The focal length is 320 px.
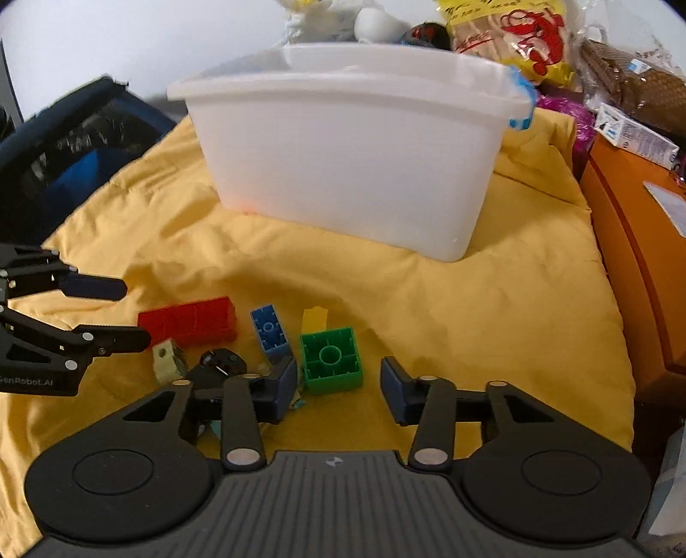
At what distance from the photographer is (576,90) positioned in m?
0.302

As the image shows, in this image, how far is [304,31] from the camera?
1.454ft

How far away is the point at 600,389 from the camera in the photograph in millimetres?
152

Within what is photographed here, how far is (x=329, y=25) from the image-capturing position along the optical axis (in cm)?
44.6

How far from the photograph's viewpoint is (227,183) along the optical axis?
26.9cm

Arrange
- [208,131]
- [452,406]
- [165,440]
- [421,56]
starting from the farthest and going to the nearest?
[421,56] > [208,131] > [452,406] > [165,440]

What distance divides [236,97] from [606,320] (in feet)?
1.051

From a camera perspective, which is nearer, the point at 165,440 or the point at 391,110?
the point at 165,440

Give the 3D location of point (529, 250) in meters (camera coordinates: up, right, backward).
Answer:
(0.033, 0.162, -0.239)

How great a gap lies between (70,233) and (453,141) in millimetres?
409

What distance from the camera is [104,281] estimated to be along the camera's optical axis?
18.3cm

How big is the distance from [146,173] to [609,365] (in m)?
0.519

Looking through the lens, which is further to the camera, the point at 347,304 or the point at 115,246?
the point at 115,246

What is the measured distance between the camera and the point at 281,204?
0.263m

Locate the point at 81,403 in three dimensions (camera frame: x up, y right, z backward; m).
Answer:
(-0.083, -0.188, -0.164)

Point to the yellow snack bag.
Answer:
(509, 30)

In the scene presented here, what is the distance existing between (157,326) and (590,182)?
47.6 centimetres

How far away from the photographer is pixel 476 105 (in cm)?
13.4
